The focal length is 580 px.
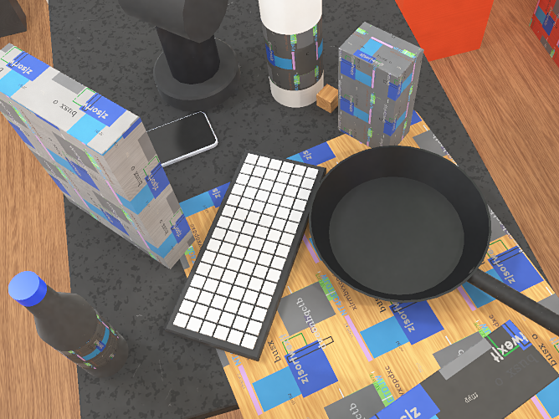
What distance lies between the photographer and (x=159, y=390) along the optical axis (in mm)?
727

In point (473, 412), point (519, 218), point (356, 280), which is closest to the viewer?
point (473, 412)

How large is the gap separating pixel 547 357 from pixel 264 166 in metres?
0.459

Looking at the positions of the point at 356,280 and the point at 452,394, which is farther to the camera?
the point at 356,280

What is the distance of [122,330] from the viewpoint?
77.2 centimetres

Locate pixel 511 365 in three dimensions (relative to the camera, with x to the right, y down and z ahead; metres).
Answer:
(0.175, 0.118, 0.436)

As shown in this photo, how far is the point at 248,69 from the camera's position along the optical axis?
0.991 m

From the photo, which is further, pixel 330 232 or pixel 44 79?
pixel 330 232

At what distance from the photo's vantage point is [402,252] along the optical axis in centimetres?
79.0

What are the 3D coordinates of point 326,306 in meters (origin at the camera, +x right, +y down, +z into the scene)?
(0.063, 0.128, 0.765)

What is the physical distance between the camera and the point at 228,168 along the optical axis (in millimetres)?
890

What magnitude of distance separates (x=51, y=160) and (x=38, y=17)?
2.004m

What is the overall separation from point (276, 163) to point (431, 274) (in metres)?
0.276

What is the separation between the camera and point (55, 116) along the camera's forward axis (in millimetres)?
603

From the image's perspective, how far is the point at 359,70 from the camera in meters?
0.768

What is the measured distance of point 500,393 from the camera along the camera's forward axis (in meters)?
0.426

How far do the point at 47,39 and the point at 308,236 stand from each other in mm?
1984
